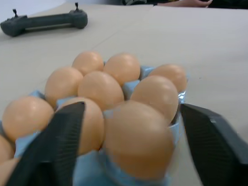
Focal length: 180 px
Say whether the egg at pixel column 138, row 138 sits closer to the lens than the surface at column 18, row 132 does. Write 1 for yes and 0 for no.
1
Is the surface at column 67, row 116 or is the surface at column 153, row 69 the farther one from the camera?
Probably the surface at column 153, row 69.
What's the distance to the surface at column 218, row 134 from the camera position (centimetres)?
6.8 cm or so.
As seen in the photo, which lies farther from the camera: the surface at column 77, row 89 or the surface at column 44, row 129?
It's the surface at column 77, row 89.
